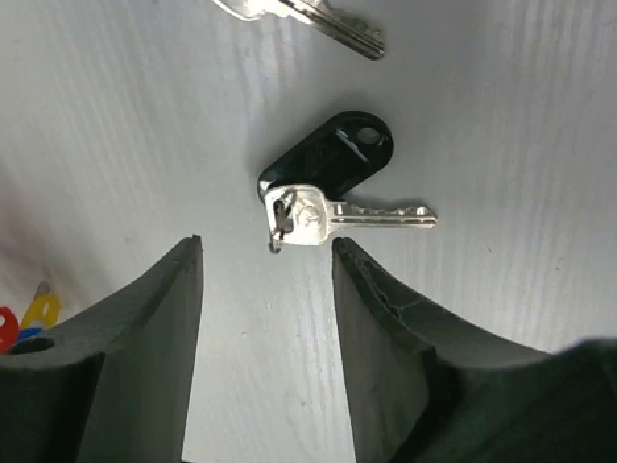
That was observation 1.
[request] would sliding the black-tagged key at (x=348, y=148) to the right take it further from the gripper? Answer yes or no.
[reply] Yes.
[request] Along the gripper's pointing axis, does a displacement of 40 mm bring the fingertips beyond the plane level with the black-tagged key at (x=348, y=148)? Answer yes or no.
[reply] Yes.
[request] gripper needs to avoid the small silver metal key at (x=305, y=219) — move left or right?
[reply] Left.
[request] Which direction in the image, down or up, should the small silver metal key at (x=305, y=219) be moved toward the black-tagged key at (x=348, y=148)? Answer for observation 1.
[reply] Up.
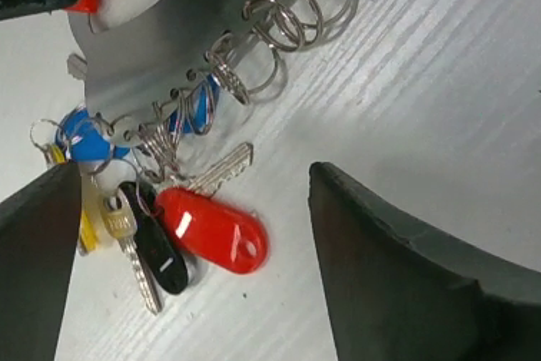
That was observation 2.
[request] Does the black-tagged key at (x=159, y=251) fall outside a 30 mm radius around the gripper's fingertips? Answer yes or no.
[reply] Yes.
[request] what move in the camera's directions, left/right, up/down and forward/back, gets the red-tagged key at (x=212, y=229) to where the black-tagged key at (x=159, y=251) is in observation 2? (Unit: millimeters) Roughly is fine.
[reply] Left by 20 mm, then down by 11 mm, then forward by 14 mm.
